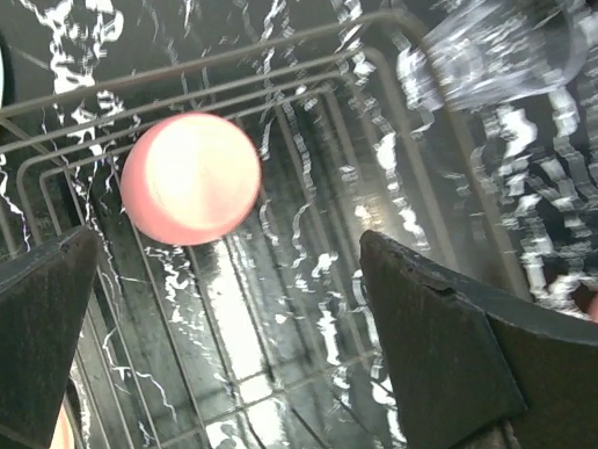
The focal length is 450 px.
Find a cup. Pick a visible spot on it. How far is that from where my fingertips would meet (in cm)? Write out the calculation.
Where the fingertips would meet: pixel (231, 240), depth: about 14.9 cm
Cup: pixel (191, 178), depth: about 19.9 cm
Forward = object depth - fingertip depth = 19.9 - 14.9 = 5.0 cm
Right of the fingertips: about -1.8 cm
Down from the fingertips: about -2.1 cm
Distance = sqrt(forward^2 + right^2 + down^2) = sqrt(5.0^2 + (-1.8)^2 + (-2.1)^2) = 5.7 cm
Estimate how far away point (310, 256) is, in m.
0.342
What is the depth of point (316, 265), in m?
0.343
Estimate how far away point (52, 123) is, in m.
0.315
